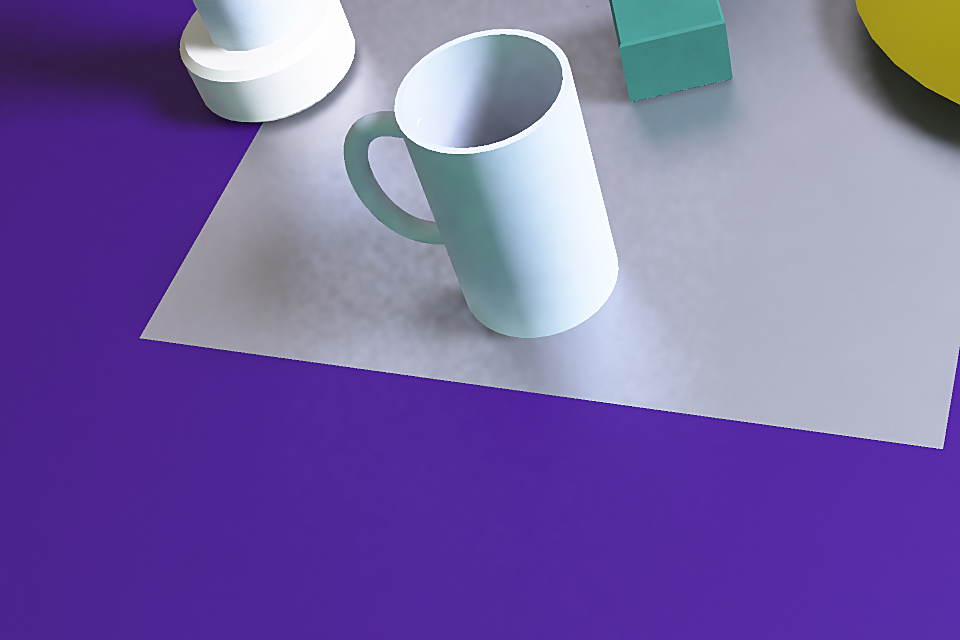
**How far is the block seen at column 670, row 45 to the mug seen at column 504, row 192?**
Around 15.8cm

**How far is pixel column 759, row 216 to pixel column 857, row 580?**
Around 17.4cm

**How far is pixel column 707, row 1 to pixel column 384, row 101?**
Around 16.7cm

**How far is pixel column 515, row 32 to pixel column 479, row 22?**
Around 18.9cm

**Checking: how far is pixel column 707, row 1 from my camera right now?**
Around 62.8cm

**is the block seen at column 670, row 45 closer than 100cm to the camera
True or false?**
True

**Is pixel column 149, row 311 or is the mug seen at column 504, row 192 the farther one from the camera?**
Pixel column 149, row 311

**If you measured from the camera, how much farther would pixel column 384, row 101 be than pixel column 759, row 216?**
Around 10.6cm

